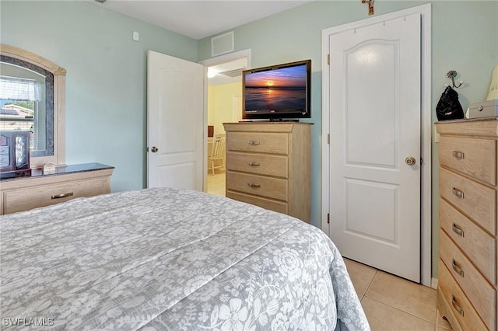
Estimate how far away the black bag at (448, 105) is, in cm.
187.1
